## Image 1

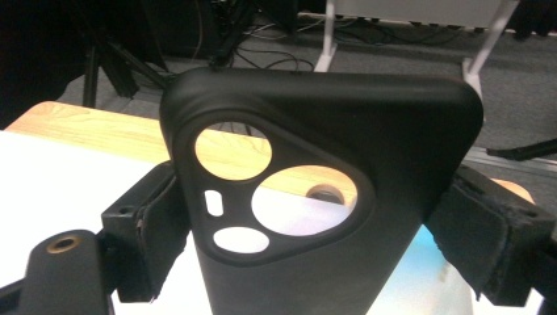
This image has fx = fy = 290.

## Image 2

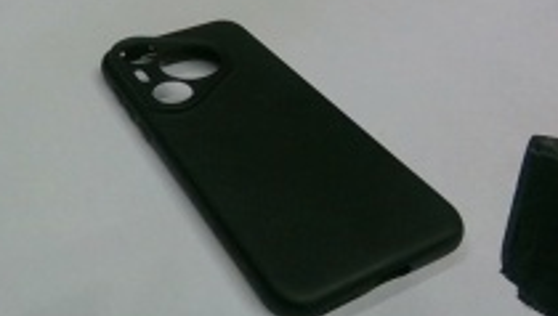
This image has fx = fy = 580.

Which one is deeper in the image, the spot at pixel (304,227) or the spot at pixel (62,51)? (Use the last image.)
the spot at pixel (62,51)
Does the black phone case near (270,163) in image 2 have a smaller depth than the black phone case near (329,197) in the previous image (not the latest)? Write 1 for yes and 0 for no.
1
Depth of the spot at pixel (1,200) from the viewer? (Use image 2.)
about 20.6 cm
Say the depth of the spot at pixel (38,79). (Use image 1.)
about 116.3 cm
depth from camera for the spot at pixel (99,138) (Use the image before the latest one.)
about 45.4 cm
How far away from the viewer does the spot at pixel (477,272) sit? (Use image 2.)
about 20.9 cm
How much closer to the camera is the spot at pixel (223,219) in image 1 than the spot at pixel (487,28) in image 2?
25.0 cm
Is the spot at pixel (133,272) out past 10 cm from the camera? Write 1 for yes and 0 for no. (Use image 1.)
0
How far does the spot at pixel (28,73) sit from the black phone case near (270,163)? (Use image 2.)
about 13.4 cm
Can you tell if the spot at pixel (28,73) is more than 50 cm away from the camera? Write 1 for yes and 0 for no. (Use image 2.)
0
